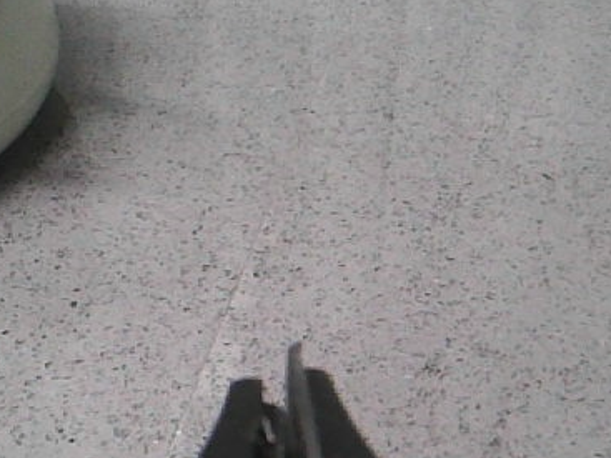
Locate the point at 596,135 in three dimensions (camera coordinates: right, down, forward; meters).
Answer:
(0.148, -0.048, 0.426)

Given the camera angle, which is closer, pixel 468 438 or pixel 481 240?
pixel 468 438

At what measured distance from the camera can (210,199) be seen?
38.0cm

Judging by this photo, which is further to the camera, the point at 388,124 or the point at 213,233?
the point at 388,124

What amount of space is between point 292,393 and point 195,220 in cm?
26.7

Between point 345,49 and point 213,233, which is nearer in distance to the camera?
point 213,233

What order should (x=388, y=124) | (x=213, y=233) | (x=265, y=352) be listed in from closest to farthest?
(x=265, y=352)
(x=213, y=233)
(x=388, y=124)

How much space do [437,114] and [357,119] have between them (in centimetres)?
4.3

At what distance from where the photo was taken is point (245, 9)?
0.516 meters

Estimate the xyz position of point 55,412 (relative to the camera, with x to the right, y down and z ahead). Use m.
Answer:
(-0.090, 0.066, 0.293)

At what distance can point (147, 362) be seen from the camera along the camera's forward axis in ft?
1.019

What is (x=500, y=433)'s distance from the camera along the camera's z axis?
0.294 meters

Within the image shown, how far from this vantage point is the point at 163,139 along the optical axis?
0.414 meters

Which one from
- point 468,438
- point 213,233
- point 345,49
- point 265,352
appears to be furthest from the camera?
point 345,49

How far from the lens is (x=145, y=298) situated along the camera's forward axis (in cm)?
33.4

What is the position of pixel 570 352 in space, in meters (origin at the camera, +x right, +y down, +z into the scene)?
(0.101, 0.047, 0.322)

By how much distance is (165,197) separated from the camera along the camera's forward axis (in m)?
0.380

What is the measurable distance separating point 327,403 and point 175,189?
292 millimetres

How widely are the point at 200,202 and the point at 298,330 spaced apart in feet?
0.291

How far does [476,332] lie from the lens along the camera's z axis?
32.7cm

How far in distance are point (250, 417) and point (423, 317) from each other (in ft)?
0.786

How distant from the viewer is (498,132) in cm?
42.6

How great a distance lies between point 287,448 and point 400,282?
25.4cm
